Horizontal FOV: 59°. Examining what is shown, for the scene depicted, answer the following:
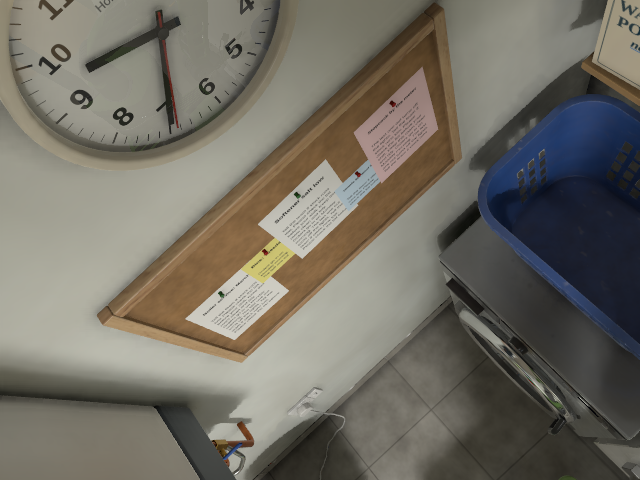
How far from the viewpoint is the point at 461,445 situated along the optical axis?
2.104 m

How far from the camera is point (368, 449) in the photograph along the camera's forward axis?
7.196 ft

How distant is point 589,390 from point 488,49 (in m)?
0.805

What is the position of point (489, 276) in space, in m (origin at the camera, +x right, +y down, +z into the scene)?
(0.432, 0.093, 1.429)

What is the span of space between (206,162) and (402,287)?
1.077 meters

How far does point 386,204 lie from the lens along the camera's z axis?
3.794 ft

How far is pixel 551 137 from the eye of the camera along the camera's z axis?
127.9 cm

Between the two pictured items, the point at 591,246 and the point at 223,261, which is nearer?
the point at 223,261

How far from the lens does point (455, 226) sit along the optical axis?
1.617 metres

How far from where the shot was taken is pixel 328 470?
87.07 inches

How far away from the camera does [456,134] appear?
1.119 metres

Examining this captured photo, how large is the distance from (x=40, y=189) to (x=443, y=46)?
0.605 metres

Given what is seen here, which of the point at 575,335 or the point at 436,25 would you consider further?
the point at 575,335

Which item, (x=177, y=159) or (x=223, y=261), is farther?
(x=223, y=261)

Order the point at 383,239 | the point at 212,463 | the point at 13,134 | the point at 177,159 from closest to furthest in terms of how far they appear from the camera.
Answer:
the point at 13,134
the point at 177,159
the point at 212,463
the point at 383,239

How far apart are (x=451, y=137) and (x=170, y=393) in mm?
770

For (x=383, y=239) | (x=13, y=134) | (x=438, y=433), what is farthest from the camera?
(x=438, y=433)

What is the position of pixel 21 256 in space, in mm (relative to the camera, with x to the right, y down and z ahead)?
(-338, 19, 635)

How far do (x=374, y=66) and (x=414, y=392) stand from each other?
1.675m

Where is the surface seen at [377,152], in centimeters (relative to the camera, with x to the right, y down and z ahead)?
(10.0, -15.2, 97.2)

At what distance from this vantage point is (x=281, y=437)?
202.8cm

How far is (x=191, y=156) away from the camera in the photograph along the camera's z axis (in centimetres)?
70.2

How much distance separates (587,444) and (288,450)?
1.107 metres
